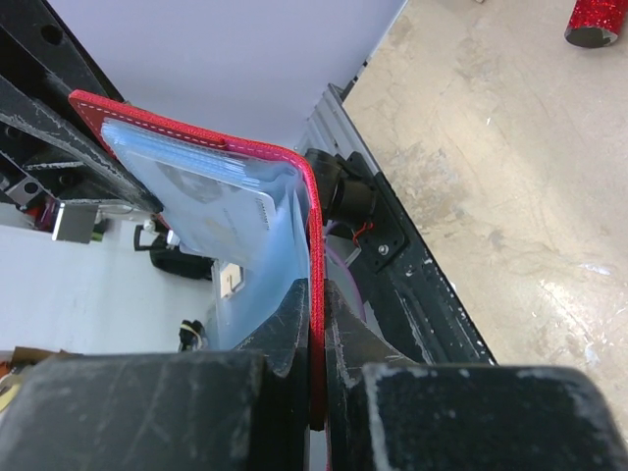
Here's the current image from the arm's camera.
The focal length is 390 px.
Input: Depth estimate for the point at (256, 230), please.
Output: 15.1 cm
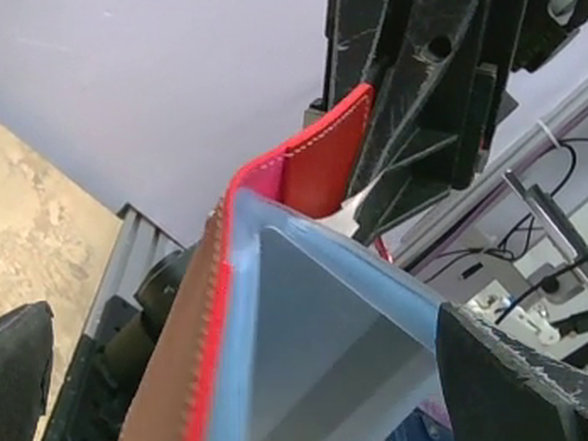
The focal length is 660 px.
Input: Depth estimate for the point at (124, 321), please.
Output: 61.0 cm
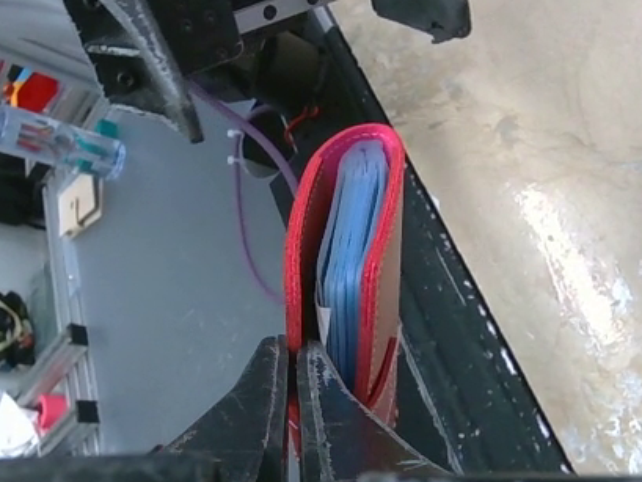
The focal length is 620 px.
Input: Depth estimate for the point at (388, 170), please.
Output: 16.2 cm
